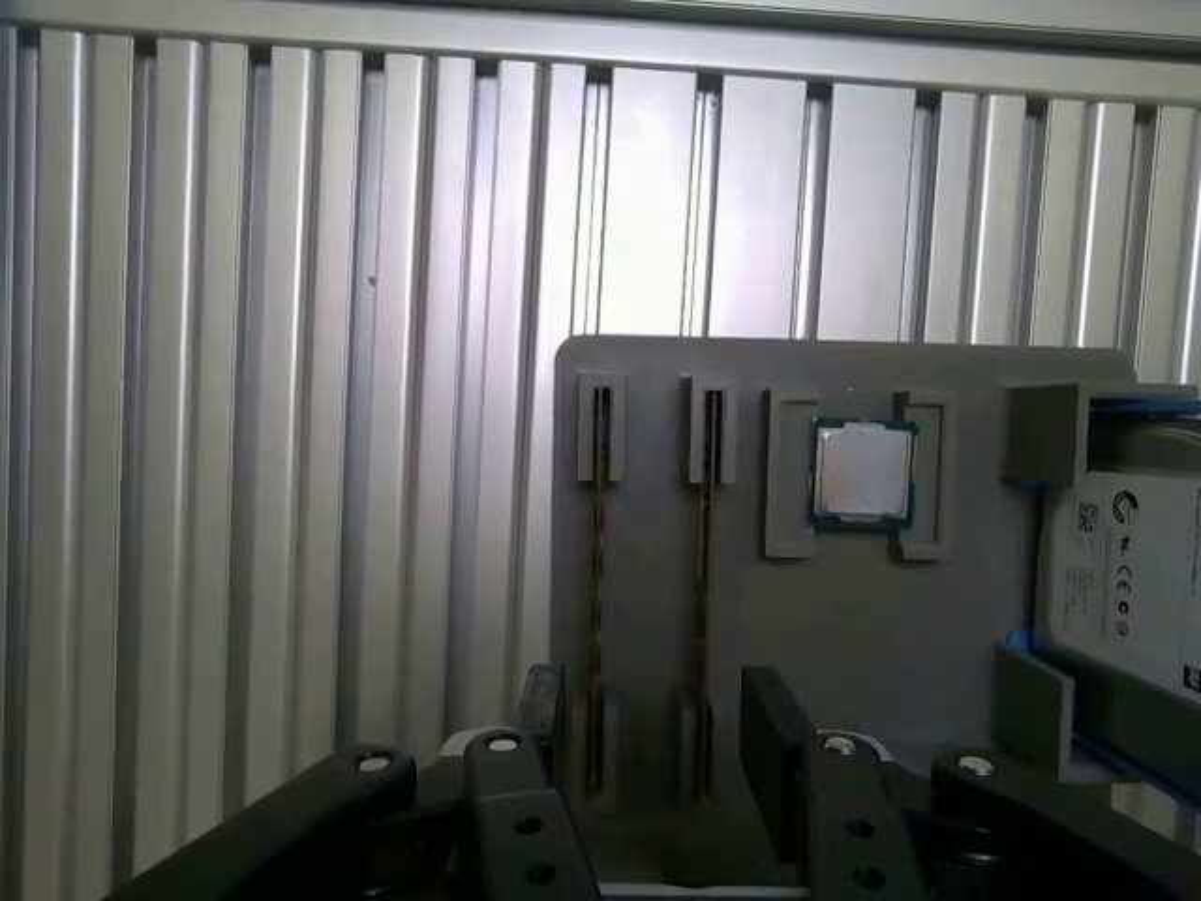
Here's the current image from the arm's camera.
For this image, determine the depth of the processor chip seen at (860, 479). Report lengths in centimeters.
25
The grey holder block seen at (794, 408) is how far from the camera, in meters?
0.25
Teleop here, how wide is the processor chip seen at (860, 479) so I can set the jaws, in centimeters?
3
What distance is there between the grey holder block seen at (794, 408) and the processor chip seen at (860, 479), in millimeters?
32
